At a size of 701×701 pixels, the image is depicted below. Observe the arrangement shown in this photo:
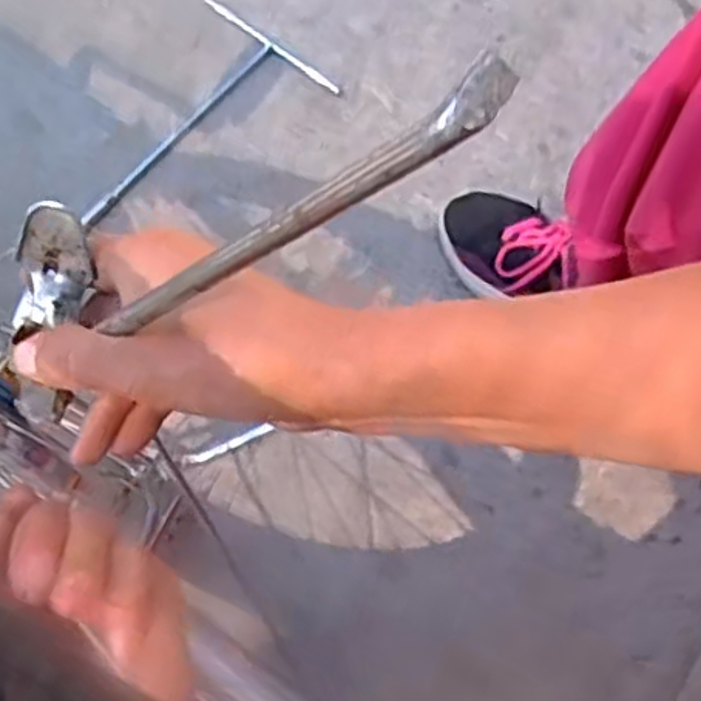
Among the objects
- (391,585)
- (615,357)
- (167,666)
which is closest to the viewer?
(167,666)

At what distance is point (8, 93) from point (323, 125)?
339 mm

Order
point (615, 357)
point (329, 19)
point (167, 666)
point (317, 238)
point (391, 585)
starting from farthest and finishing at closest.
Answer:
1. point (329, 19)
2. point (317, 238)
3. point (391, 585)
4. point (615, 357)
5. point (167, 666)

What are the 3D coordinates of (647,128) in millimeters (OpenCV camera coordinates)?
(176, -132, 555)

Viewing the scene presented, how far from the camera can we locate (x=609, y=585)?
0.805 m

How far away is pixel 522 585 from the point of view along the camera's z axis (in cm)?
81.0

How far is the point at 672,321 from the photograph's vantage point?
33.5 cm

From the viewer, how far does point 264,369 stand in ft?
1.030

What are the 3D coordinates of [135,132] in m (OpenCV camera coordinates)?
(-0.223, -0.226, 0.927)

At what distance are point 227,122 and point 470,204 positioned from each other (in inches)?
10.55

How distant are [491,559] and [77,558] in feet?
1.870

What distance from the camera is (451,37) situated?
3.306 ft

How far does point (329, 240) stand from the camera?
0.881 m

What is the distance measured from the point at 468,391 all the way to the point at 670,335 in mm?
74

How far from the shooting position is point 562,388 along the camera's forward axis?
0.337m

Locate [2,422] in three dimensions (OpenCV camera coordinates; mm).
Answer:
(-149, 31, 385)

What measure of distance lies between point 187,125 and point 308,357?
685mm

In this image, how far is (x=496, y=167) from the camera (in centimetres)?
93.3

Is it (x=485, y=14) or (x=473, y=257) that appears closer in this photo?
(x=473, y=257)

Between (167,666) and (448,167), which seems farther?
(448,167)

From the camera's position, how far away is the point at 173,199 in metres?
0.917

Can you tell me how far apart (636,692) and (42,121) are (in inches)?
30.43
